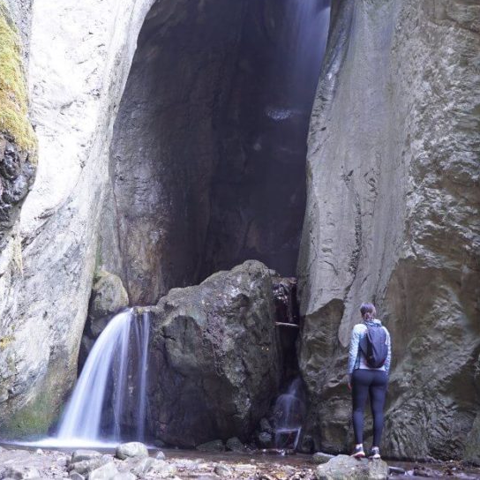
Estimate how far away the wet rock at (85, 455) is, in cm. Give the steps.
Opposite edges: (69, 460), (102, 455)
Physical size ≈ 34.2 cm
Size in pixels = √((102 − 69)² + (460 − 455)²) = 33 px
Focal length ≈ 720 px
Depth = focal length × physical size ÷ size in pixels = 720 × 34.2 ÷ 33 = 746.2 cm
